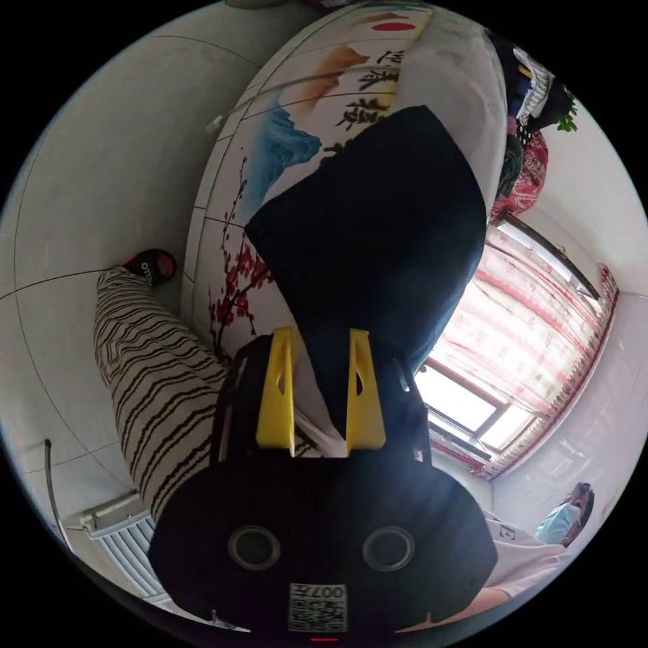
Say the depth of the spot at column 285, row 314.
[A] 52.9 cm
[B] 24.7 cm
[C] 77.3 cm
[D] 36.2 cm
B

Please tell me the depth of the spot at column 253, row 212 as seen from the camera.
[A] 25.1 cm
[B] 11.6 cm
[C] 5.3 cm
A

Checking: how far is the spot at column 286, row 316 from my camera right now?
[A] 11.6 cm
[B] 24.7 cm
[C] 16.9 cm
B

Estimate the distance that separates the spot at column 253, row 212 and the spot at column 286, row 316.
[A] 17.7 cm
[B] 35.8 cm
A

